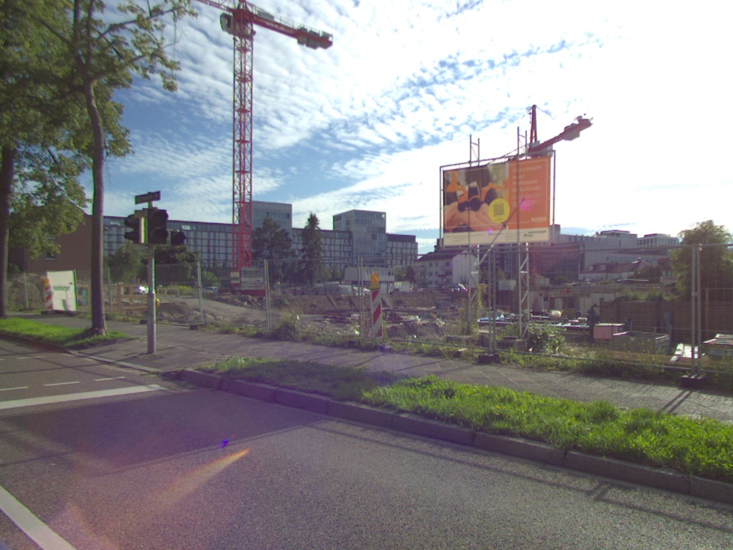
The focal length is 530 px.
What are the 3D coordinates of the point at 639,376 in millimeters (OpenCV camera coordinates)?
(4159, 1503, 7718)

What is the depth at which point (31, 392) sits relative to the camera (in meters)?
8.19

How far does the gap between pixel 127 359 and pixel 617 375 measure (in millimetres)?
9543

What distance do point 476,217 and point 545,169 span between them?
2.00 metres

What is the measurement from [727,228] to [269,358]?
4036 centimetres

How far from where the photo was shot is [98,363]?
11.5 meters

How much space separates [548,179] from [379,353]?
212 inches

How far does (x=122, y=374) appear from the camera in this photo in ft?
32.8

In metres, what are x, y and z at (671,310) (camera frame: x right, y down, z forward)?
(22.86, 2.58, 37.80)

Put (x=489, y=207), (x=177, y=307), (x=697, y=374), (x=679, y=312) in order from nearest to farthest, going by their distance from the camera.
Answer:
(x=697, y=374) < (x=489, y=207) < (x=679, y=312) < (x=177, y=307)

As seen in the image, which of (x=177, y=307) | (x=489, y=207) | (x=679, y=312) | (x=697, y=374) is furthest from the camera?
(x=177, y=307)

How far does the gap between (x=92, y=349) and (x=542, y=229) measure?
36.0 ft

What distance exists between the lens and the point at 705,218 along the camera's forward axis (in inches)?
1465

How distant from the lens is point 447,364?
369 inches

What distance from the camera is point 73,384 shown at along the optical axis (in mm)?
8916

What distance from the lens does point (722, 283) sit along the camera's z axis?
121ft

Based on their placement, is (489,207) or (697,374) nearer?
(697,374)

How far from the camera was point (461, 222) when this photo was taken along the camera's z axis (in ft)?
43.2

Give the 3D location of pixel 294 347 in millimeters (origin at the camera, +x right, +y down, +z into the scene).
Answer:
(-1580, 1571, 11995)

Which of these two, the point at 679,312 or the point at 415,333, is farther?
the point at 679,312

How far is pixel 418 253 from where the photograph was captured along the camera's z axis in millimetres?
10759

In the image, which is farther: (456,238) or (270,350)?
(456,238)

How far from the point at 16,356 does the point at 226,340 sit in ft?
14.5
